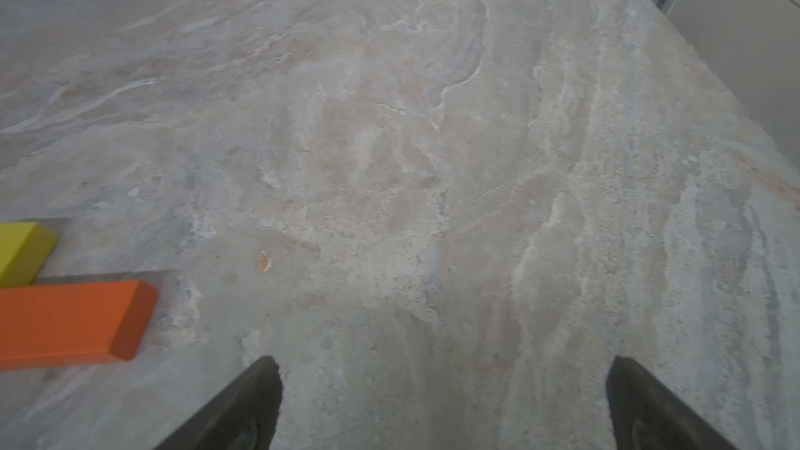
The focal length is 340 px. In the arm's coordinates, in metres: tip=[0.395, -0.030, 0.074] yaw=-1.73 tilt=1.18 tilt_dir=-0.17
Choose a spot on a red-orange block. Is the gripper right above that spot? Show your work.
Red-orange block: pixel (47, 325)
Going straight down, the gripper lands at: (441, 412)
Offset right in the image ≈ -0.168 m
Offset up in the image ≈ 0.026 m
Image right, in the arm's axes = (cos(yaw), sin(yaw)) = (cos(-1.73), sin(-1.73)) = (-0.159, -0.987)
Image up, in the arm's axes = (-sin(yaw), cos(yaw)) = (0.987, -0.159)
Move = offset right × image right + offset up × image up = -0.168 × (-0.159, -0.987) + 0.026 × (0.987, -0.159) = (0.052, 0.162) m
Goal = tip + move = (0.395, -0.030) + (0.052, 0.162) = (0.447, 0.132) m
Length of the move = √(0.052² + 0.162²) = 0.170 m
Lined up (within 0.02 m)? 0.170 ≥ 0.02, so no
